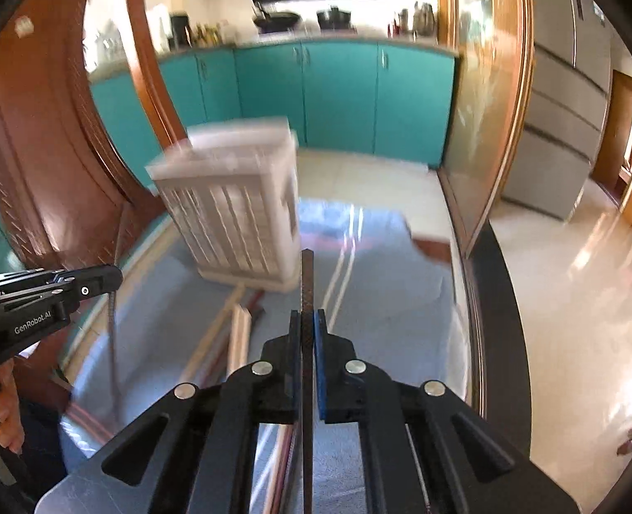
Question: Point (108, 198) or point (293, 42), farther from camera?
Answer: point (293, 42)

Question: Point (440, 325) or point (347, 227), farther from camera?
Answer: point (347, 227)

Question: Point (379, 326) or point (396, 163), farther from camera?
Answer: point (396, 163)

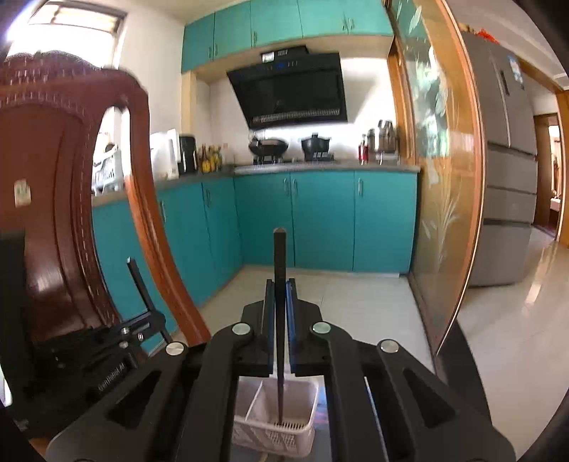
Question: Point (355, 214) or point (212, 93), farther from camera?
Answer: point (212, 93)

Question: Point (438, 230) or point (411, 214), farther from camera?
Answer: point (411, 214)

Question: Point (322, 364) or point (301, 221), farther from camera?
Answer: point (301, 221)

